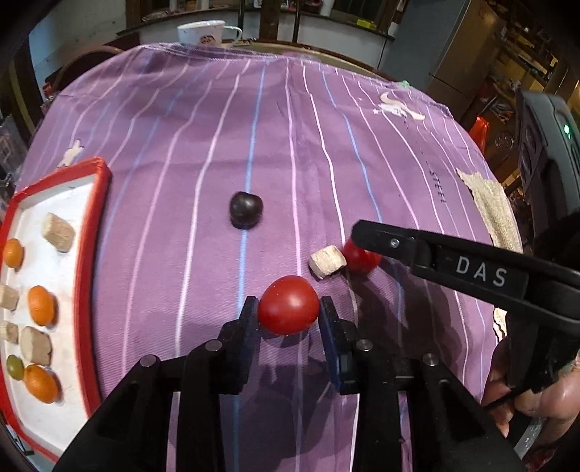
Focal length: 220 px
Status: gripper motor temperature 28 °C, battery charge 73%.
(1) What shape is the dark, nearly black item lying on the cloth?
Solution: It is roundish, like a small ball.
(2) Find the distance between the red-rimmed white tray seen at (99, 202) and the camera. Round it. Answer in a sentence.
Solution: The depth is 6 inches.
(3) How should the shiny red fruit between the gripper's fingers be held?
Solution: Hold it gently, because squeezing too hard could crush it or split its skin.
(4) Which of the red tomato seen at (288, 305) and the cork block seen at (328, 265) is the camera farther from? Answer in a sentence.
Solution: The cork block is deeper.
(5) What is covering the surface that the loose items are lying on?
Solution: It is covered with a purple cloth that has stripes running along it.
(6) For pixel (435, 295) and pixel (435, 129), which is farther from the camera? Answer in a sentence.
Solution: Pixel (435, 129) lies farther out.
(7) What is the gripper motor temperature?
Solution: The gripper motor temperature is 28 °C.
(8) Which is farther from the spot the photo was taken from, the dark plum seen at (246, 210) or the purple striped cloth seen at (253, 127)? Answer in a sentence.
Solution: It would be the purple striped cloth.
